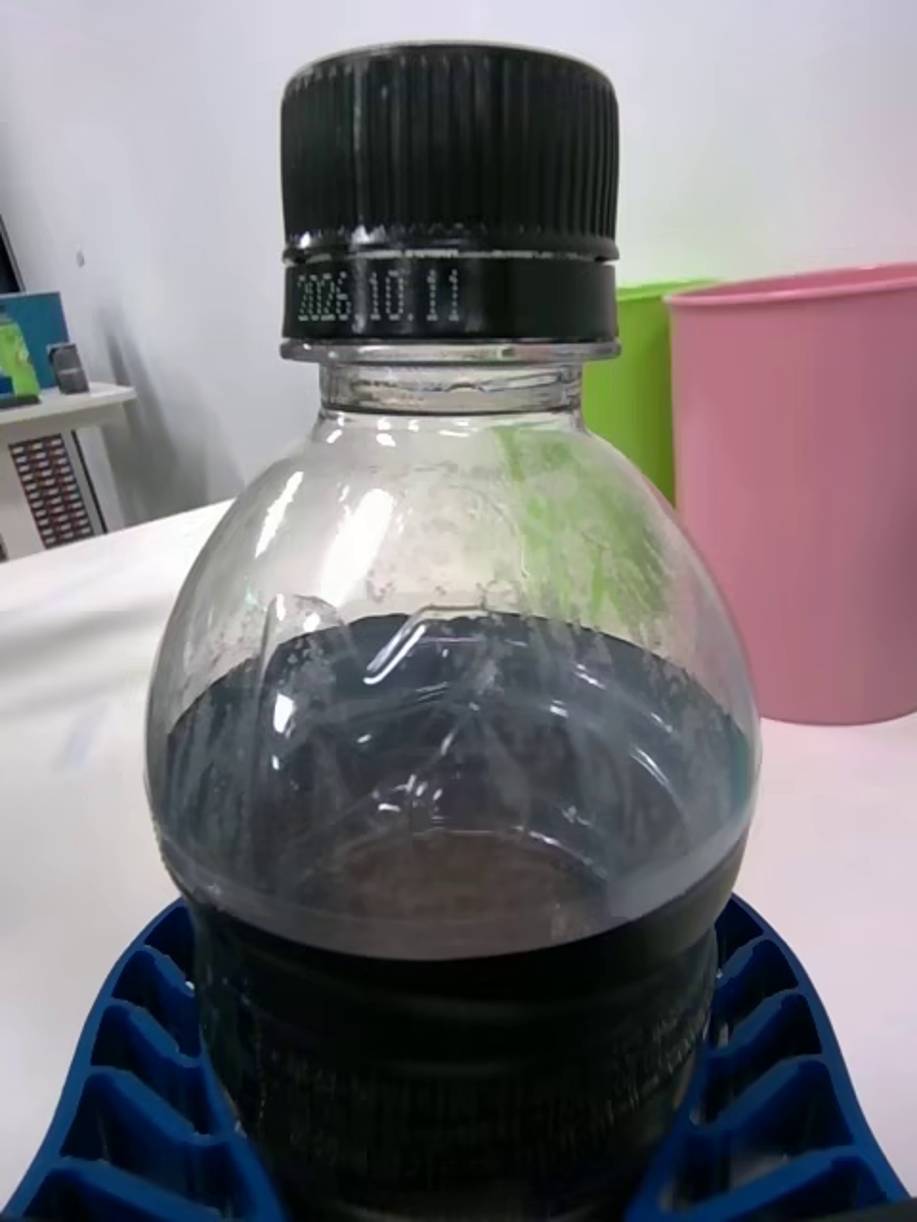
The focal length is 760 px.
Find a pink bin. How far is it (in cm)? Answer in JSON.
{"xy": [797, 434], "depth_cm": 35.1}
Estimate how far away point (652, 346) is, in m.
0.47
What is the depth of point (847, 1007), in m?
0.26
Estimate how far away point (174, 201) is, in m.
1.38
